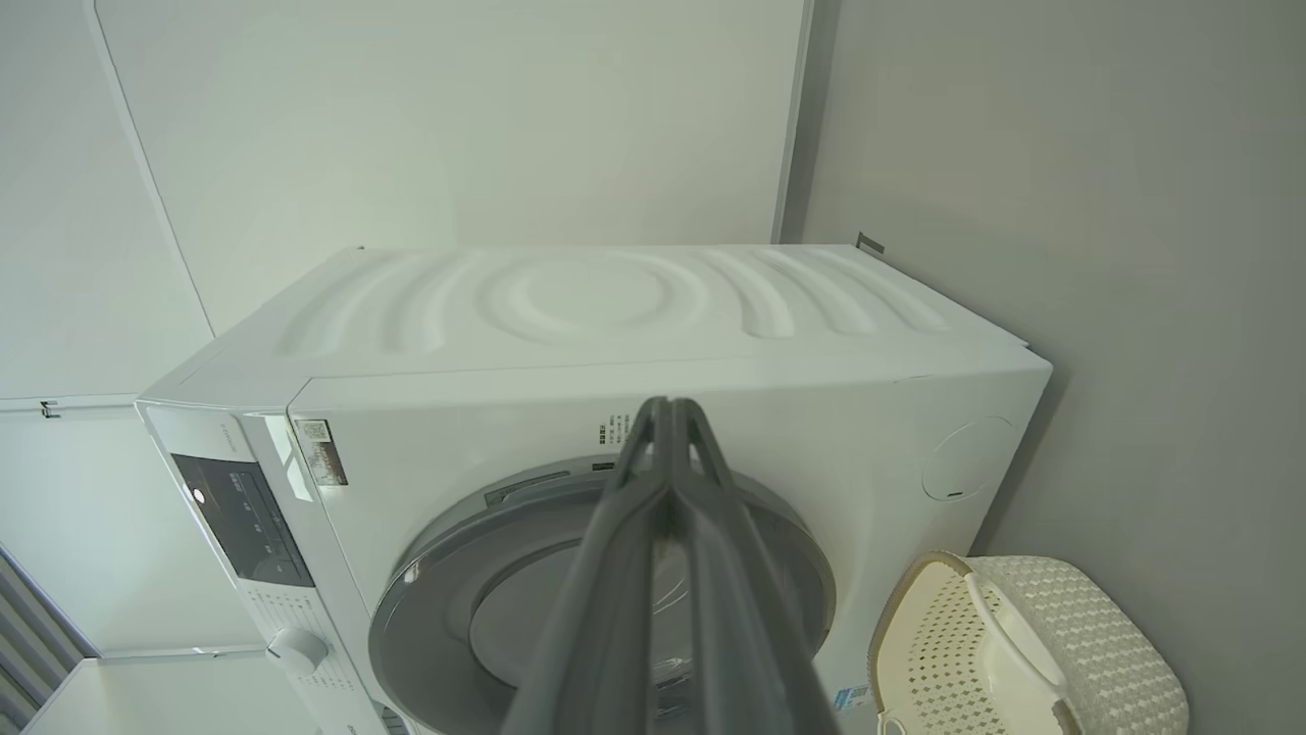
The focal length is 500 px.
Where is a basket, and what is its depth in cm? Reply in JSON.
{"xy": [1031, 654], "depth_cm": 39.9}
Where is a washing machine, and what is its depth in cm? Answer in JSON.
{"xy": [612, 316], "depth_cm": 52.7}
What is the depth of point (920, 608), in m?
0.536
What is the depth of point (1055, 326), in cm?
50.5
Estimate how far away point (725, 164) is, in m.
0.951
